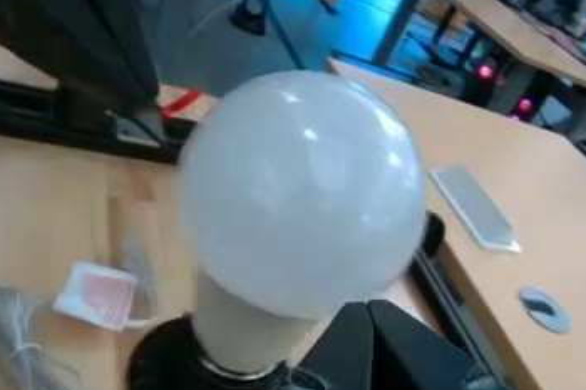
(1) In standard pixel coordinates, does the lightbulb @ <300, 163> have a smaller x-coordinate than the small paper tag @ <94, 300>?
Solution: No.
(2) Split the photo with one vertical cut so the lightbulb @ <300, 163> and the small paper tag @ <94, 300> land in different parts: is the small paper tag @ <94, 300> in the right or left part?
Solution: Left.
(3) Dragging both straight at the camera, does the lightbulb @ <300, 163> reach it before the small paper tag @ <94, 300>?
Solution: Yes.
